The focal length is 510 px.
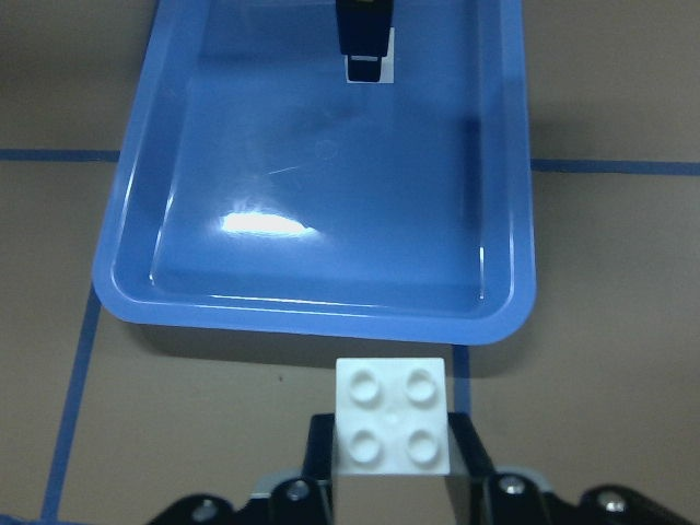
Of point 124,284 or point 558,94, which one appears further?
point 558,94

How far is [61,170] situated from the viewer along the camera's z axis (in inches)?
14.65

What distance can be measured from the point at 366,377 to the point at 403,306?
171 mm

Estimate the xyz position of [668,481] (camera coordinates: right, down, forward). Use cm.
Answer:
(17.3, 12.0, 27.7)

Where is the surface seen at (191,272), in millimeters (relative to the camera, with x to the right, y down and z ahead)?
(-106, 7, 336)

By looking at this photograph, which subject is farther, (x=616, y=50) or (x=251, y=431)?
(x=616, y=50)

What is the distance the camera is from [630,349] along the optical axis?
0.990 feet

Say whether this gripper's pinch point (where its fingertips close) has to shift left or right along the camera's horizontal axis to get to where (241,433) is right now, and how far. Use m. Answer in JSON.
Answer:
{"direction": "left", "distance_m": 0.078}

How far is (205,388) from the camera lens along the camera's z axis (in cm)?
31.1

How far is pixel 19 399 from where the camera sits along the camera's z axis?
1.040 ft

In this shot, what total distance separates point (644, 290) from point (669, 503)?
0.121 metres

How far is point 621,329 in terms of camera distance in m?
0.306

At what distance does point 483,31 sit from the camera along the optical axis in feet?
1.243

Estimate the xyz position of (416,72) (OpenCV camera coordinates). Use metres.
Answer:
(0.047, -0.141, 0.378)

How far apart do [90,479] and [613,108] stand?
0.418 m

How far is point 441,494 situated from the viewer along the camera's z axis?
28.2 centimetres

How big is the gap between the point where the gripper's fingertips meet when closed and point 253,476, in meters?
0.163

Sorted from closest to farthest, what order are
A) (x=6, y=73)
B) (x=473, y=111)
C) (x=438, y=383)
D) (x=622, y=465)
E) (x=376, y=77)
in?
(x=438, y=383) → (x=622, y=465) → (x=376, y=77) → (x=473, y=111) → (x=6, y=73)

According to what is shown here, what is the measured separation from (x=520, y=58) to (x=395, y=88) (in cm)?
8.8

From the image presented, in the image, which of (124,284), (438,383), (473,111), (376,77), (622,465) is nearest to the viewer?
(438,383)

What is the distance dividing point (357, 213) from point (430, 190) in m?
0.052

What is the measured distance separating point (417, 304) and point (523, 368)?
7.3cm

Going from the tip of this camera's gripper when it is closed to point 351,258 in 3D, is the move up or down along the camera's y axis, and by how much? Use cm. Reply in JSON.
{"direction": "up", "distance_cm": 6.0}

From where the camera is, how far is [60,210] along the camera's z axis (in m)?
0.361

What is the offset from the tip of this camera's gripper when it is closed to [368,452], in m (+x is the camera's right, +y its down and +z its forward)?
(-0.007, -0.005, -0.019)

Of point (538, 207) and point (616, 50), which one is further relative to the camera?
point (616, 50)

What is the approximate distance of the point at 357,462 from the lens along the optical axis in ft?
0.463
